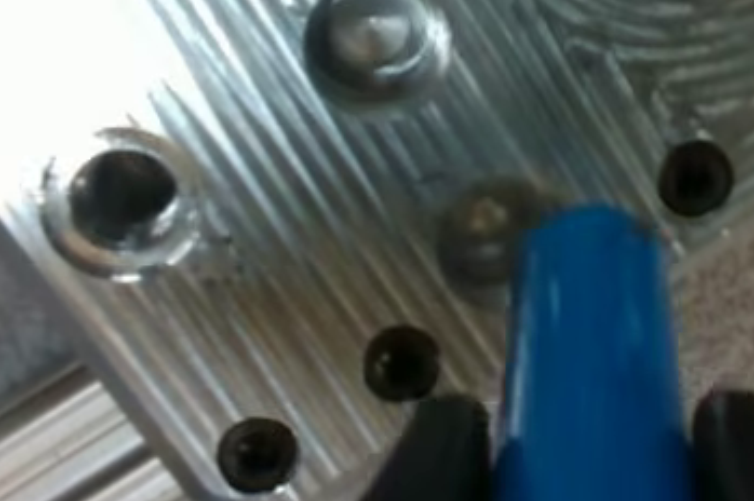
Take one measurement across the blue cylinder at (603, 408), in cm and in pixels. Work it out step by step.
Actual span ≈ 1.4 cm
Opposite edges: (502, 408), (681, 408)
Span in pixels = 681 - 502 = 179 px
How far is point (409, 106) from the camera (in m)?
0.165
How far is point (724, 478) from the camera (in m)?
0.093
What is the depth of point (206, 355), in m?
0.167
